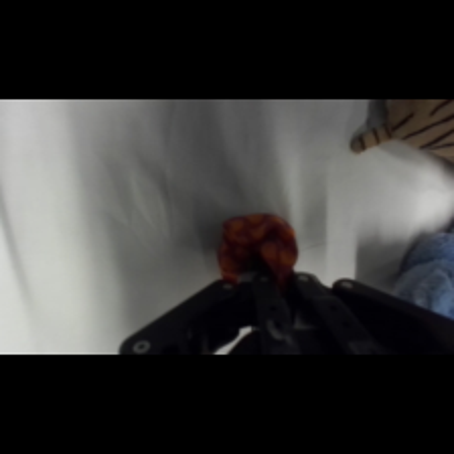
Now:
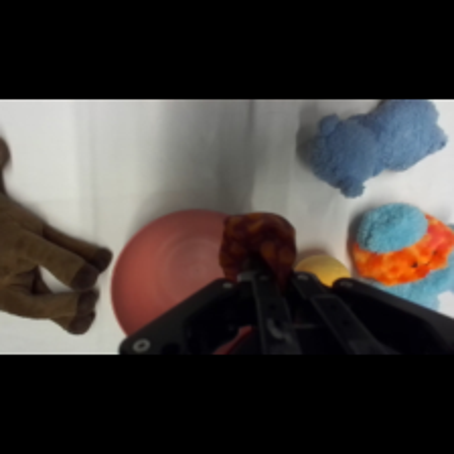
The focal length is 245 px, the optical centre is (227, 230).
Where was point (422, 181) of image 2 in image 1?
out of view
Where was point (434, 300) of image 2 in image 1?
out of view
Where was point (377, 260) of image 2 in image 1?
out of view
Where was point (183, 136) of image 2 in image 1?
hidden
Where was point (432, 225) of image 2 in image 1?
out of view
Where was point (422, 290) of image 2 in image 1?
out of view
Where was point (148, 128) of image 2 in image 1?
[126, 313]
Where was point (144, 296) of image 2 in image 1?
out of view
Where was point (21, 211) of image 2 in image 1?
out of view
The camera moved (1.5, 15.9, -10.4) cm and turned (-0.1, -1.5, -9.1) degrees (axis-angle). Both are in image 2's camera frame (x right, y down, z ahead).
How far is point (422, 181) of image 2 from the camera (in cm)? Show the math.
In image 1: out of view, so can't triangulate
Estimated depth ~ 32.1 cm
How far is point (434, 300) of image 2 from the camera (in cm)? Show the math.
In image 1: out of view, so can't triangulate
Estimated depth ~ 28.2 cm
